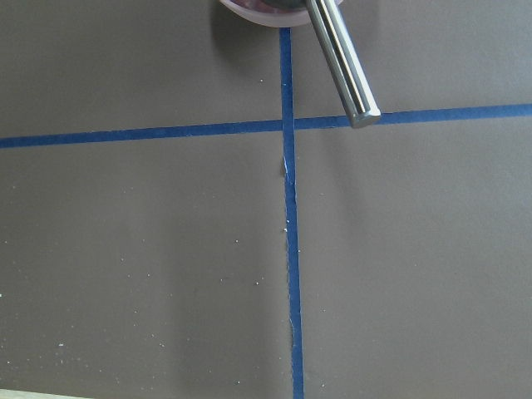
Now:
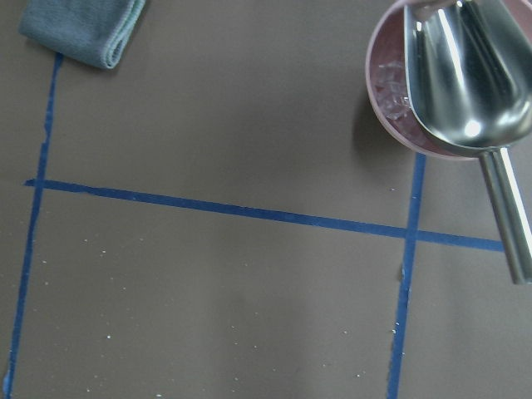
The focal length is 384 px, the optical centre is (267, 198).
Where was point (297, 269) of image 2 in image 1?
[178, 185]
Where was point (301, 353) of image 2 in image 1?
[197, 272]
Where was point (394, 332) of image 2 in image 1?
[286, 230]
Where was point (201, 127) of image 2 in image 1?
[54, 55]
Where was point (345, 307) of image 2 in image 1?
[233, 215]
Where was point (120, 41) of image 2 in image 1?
out of view
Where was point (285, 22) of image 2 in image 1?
out of view
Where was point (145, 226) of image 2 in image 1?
[15, 172]
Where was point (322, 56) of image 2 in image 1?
out of view
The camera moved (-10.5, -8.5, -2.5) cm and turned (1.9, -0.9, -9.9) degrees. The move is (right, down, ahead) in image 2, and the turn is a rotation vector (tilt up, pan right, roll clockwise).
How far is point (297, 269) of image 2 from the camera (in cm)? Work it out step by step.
Same point in image 1: (178, 185)
Lens distortion: small
With the camera's turn undone = (178, 185) rotated by (-1.9, 0.9, 9.9) degrees = (187, 183)
Disparity in x = 187 − 297 = -110 px
Pixels from centre = 187 − 267 = -80 px
Depth = (focal length × move right − pixels from centre × move ahead) / disparity = (384 × (-10.5) − (-80) × (-2.5)) / (-110) = (-4032 − 200) / (-110) = -4232 / (-110) = 38.5 cm
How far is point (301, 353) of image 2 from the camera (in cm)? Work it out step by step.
Same point in image 1: (197, 272)
Lens distortion: small
With the camera's turn undone = (197, 272) rotated by (-1.9, 0.9, 9.9) degrees = (190, 272)
Disparity in x = 190 − 301 = -111 px
Pixels from centre = 190 − 267 = -77 px
Depth = (focal length × move right − pixels from centre × move ahead) / disparity = (384 × (-10.5) − (-77) × (-2.5)) / (-111) = (-4032 − 192.5) / (-111) = -4224.5 / (-111) = 38.1 cm
